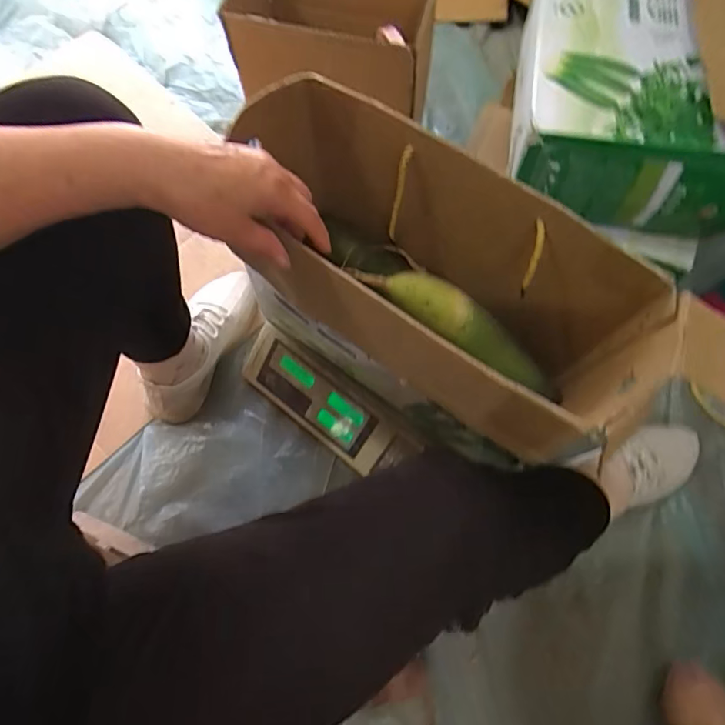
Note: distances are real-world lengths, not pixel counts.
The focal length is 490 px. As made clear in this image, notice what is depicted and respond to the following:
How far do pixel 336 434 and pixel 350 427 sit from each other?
2.5cm

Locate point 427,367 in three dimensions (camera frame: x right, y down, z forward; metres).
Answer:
(0.051, 0.004, 0.389)

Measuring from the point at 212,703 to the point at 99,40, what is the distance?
117.0 centimetres

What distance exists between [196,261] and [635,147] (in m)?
0.631

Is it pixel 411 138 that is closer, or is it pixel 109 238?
pixel 411 138

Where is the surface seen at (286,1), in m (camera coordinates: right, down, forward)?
(-0.118, -0.561, 0.768)

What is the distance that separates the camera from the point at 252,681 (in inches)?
12.52

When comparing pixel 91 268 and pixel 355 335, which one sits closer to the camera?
pixel 355 335

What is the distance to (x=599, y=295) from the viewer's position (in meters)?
0.442

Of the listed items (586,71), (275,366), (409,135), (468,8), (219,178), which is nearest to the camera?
(219,178)

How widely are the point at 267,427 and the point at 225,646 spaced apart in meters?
0.385

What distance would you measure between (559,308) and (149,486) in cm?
55.7

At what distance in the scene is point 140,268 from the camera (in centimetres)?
58.1

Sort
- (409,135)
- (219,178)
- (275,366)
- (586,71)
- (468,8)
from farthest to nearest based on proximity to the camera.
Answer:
(468,8)
(275,366)
(586,71)
(409,135)
(219,178)

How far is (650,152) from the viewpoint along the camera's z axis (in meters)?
0.519

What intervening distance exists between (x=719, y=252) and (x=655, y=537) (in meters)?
0.469

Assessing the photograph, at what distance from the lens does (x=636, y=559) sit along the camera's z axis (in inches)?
25.24

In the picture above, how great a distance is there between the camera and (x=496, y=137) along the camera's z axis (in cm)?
95.5

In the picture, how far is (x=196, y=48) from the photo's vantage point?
979 millimetres

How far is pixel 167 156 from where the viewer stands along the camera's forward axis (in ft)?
0.973

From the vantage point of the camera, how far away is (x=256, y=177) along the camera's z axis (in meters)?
0.319

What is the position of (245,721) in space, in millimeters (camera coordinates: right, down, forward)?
(-74, 226, 310)
